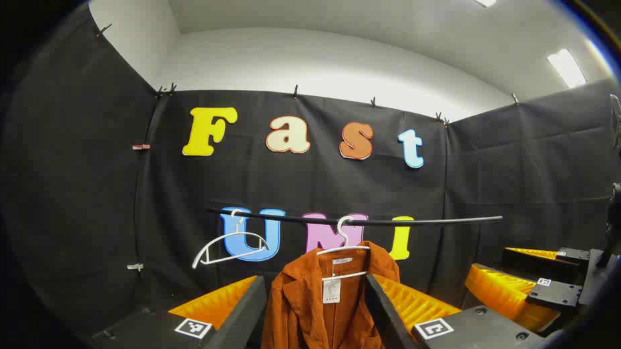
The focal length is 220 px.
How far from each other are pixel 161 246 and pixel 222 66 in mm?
1669

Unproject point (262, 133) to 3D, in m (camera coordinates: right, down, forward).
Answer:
(-0.264, -0.256, 1.121)

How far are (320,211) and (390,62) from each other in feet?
5.911

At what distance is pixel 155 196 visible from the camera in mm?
930

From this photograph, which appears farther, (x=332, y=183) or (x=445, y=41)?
(x=445, y=41)

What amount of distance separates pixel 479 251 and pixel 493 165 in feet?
1.792

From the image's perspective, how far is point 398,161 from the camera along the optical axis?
3.942 feet

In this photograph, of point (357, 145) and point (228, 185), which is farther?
point (357, 145)

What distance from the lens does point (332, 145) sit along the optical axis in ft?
3.849

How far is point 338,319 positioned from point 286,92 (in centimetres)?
134.1

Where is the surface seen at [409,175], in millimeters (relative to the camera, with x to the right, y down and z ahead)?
(596, 7, 1187)

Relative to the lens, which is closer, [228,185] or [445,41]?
[228,185]

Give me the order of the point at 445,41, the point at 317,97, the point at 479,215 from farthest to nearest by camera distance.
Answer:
the point at 445,41, the point at 317,97, the point at 479,215

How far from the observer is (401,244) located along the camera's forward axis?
3.642ft

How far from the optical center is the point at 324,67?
166.1 centimetres

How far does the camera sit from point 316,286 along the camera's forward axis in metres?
0.464

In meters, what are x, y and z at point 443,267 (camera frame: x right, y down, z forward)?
(0.849, 0.678, 1.053)

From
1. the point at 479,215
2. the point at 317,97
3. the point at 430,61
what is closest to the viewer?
the point at 479,215

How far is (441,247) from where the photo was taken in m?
1.116

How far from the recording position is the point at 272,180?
1.075m

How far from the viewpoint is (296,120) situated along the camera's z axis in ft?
3.848

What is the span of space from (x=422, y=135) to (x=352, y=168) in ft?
1.923

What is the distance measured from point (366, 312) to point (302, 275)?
0.895 feet
